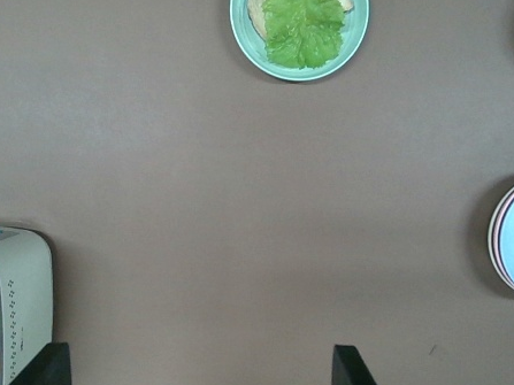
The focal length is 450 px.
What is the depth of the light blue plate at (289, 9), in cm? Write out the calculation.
True span: about 20.0 cm
Edge pixels: (230, 9), (368, 9)
Span in the image = 368 - 230 = 138 px
Depth = focal length * true span / span in the image = 450 * 20.0 / 138 = 65.2 cm
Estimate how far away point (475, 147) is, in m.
0.677
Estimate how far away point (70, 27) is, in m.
0.655
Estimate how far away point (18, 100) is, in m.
0.665
